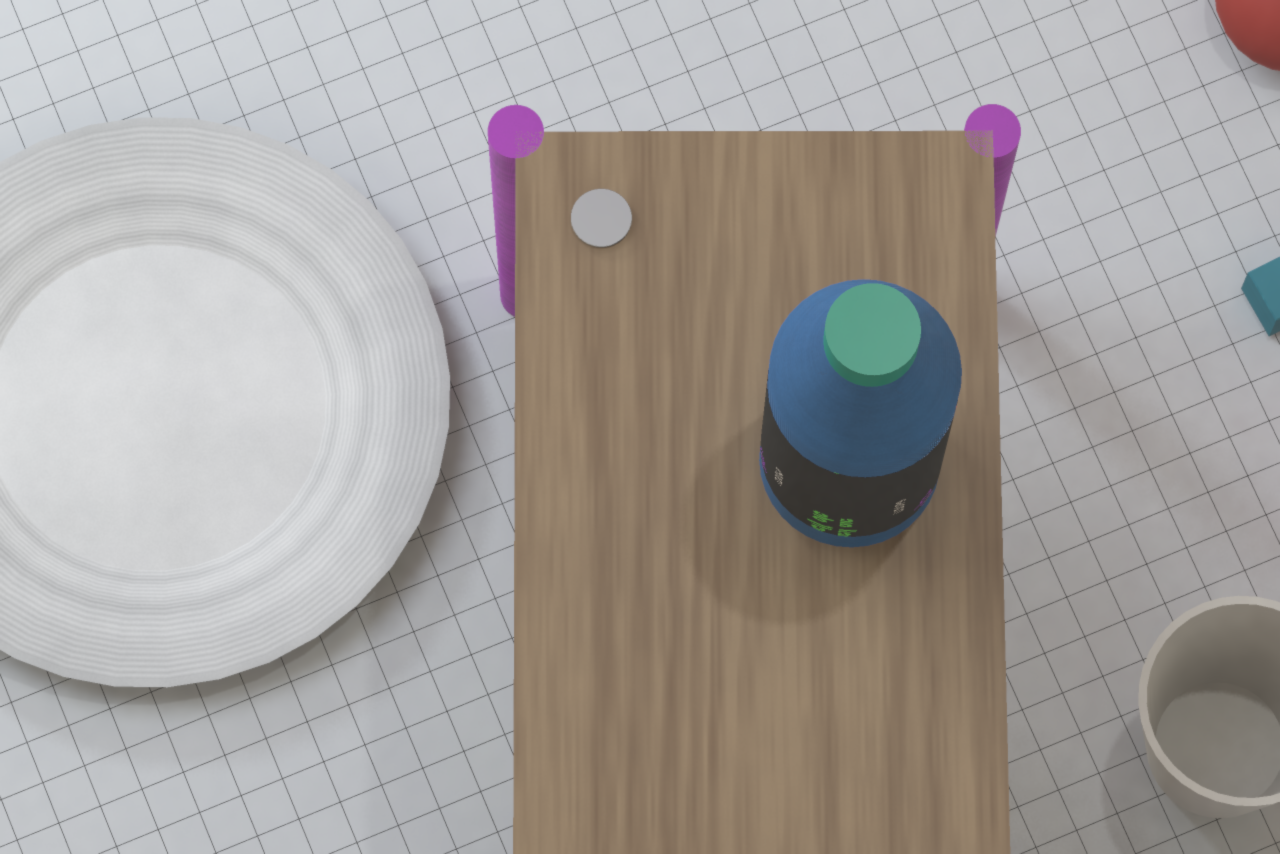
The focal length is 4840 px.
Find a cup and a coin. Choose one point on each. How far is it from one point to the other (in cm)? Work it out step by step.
Cup: at (1216, 707), depth ≈ 183.3 cm
Coin: at (601, 218), depth ≈ 168.1 cm
Gap in the image plane ≈ 29.3 cm
Depth gap = 183.3 − 168.1 = 15.2 cm
Total distance = √(gap in the image plane² + depth gap²) = √(29.3² + 15.2²) = 33.0 cm
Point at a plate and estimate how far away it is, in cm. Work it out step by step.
Pixel: (201, 401)
Edges: (224, 676), (225, 124)
Size in the image = √((225 − 224)² + (676 − 124)²) = 552 px
True size ≈ 21.9 cm
Depth = focal length × true size / size in the image = 4840 × 21.9 / 552 = 192.0 cm
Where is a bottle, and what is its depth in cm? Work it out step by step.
Pixel: (858, 412)
Edges: (766, 392), (949, 434)
Size in the image = √((949 − 766)² + (434 − 392)²) = 188 px
True size ≈ 6.1 cm
Depth = focal length × true size / size in the image = 4840 × 6.1 / 188 = 157.0 cm
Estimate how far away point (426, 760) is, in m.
1.830
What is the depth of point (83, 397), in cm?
186.3
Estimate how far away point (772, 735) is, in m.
1.635
